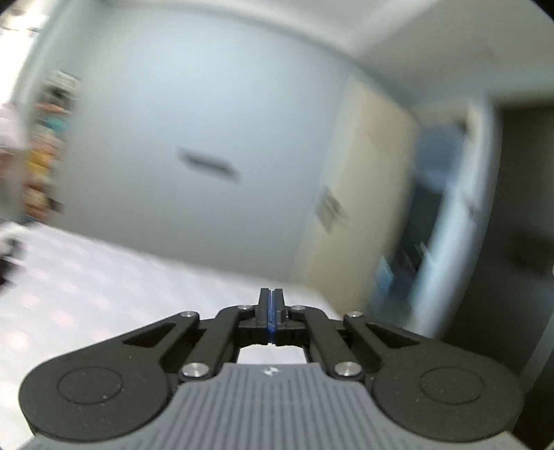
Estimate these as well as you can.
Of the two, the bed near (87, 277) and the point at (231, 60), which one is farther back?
The point at (231, 60) is more distant.
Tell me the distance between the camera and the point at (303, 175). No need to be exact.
I'd say 6 ft.
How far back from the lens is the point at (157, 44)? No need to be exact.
I'd say 5 ft.
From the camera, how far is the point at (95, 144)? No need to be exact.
Roughly 5 ft.
